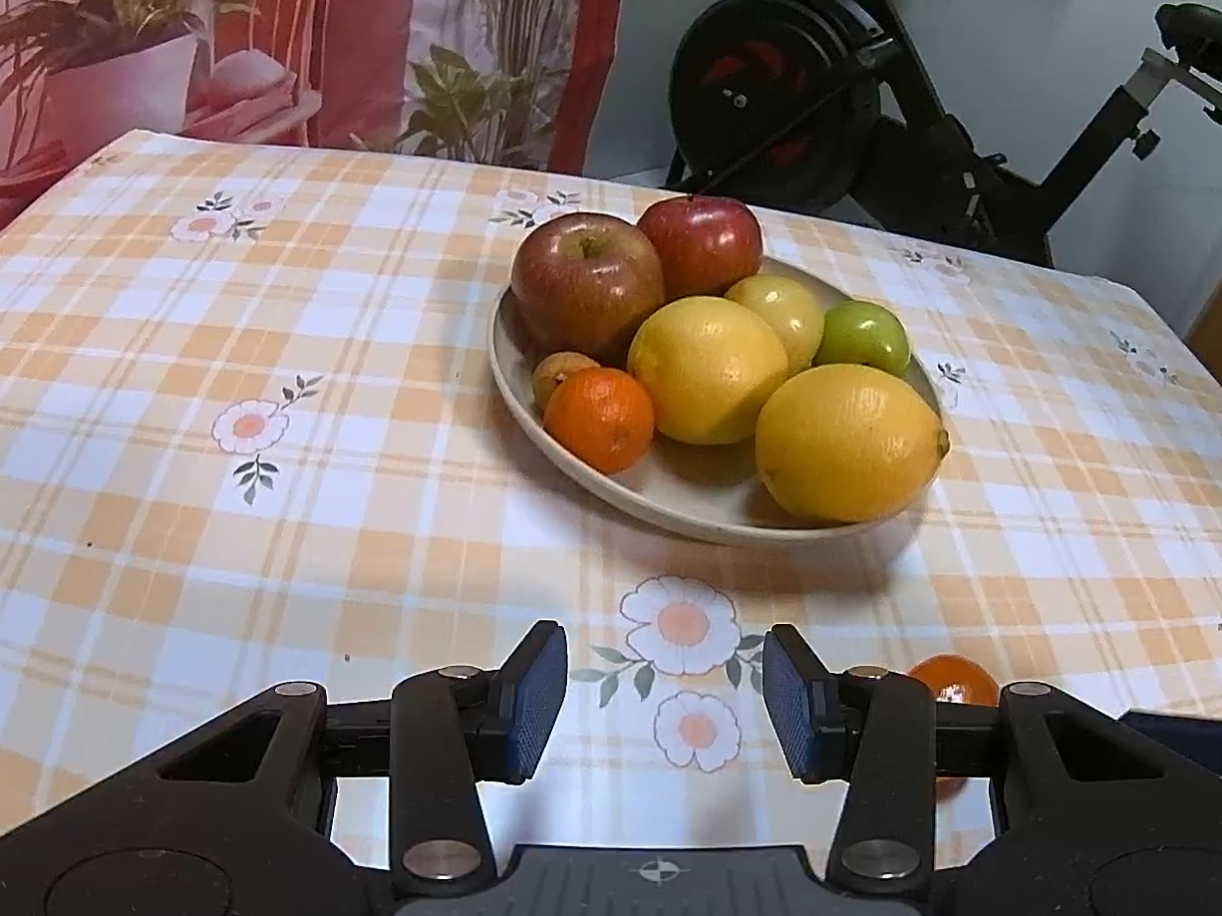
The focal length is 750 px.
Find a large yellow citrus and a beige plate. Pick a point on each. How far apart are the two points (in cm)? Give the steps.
Large yellow citrus: at (706, 358), depth ~ 25.8 cm
Beige plate: at (695, 483), depth ~ 28.1 cm
Difference in the image plane ~ 4.4 cm
Depth difference = 28.1 - 25.8 = 2.3 cm
Distance = sqrt(difference in the image plane**2 + depth difference**2) = sqrt(4.4**2 + 2.3**2) = 5.0 cm
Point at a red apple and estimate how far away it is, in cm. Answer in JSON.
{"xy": [584, 276], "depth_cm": 27.6}
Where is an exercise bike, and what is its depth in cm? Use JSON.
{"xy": [777, 74], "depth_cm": 125.8}
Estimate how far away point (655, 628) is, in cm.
23.6
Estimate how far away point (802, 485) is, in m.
0.240
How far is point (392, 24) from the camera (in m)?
0.639
